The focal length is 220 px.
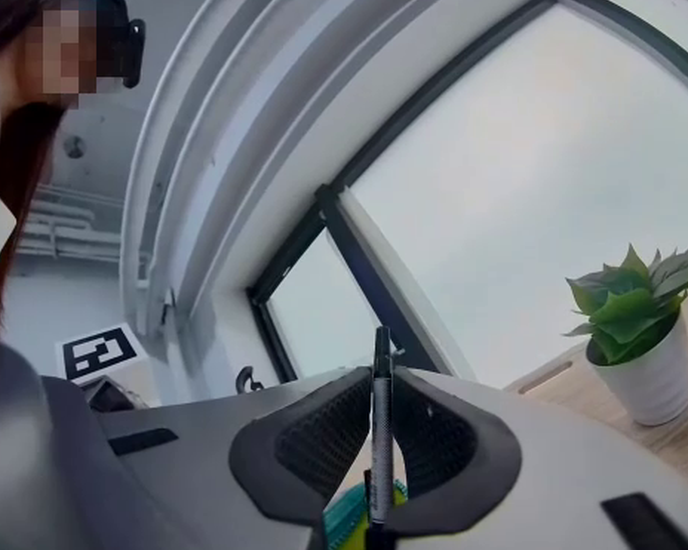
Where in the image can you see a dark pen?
(378, 454)

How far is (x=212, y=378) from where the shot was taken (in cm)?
146.7

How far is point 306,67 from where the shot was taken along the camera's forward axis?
0.740m

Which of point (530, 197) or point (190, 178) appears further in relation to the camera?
point (190, 178)

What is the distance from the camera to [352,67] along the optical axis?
669 millimetres

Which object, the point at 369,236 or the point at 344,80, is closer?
the point at 344,80

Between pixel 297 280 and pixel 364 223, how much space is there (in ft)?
1.796

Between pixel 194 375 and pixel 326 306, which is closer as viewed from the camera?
pixel 326 306

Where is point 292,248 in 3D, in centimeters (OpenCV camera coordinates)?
(-29.5, -15.1, 128.4)

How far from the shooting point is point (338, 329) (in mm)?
1135

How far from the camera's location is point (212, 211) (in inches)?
47.01

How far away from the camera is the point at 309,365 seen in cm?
130.0

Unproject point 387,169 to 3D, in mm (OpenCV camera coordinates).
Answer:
(195, -492, 964)

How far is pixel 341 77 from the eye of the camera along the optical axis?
0.699 m

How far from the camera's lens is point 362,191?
3.467 ft

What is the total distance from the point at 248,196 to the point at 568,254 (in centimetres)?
141.5

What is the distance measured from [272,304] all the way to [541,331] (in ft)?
4.830

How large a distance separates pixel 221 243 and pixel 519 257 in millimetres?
1531
